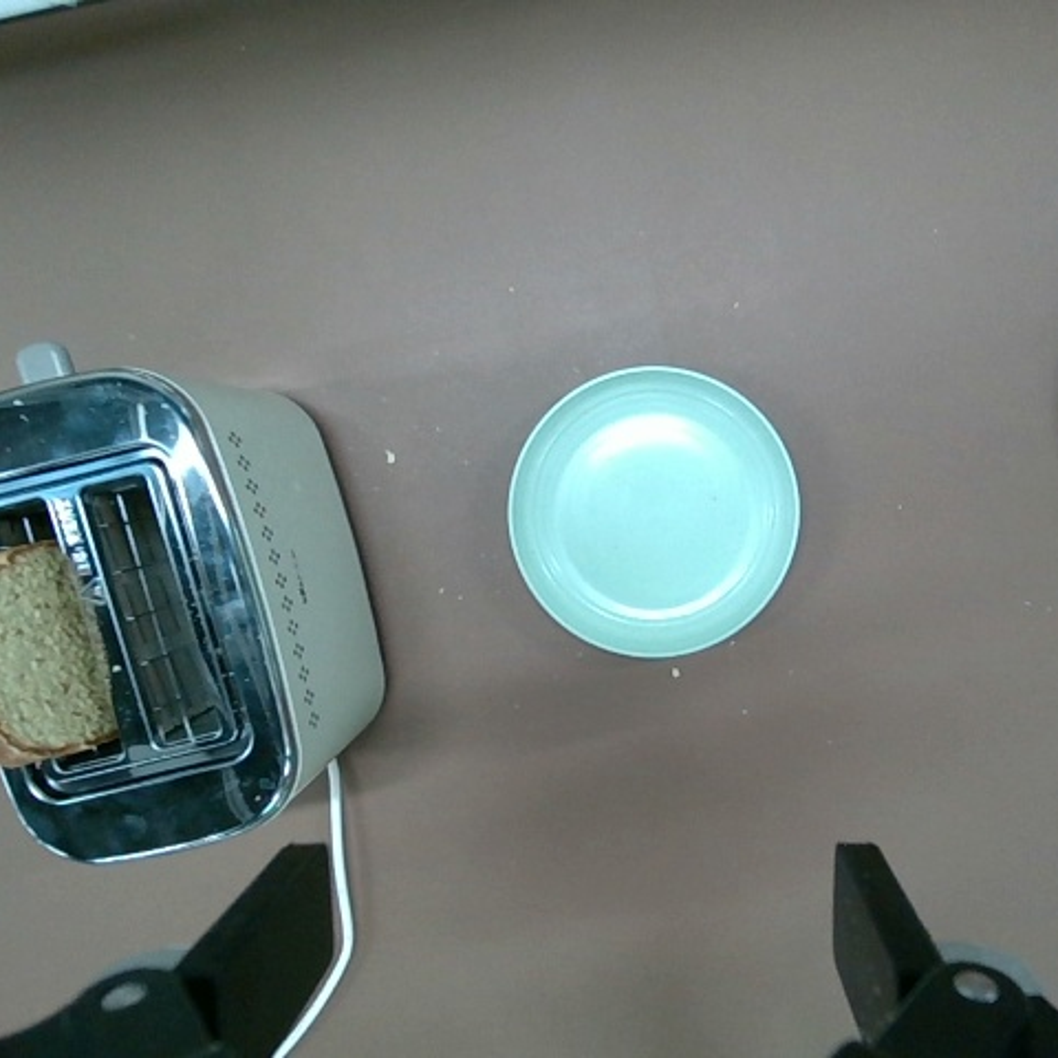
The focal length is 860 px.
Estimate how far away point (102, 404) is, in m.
0.416
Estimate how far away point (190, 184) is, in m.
0.583
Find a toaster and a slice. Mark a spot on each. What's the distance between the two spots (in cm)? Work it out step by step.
Toaster: pixel (188, 497), depth ≈ 42.2 cm
Slice: pixel (18, 644), depth ≈ 40.9 cm
Offset in the image plane ≈ 10.4 cm
Depth offset = 42.2 − 40.9 = 1.3 cm
Distance = √(offset in the image plane² + depth offset²) = √(10.4² + 1.3²) = 10.5 cm
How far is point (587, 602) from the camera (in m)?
0.601
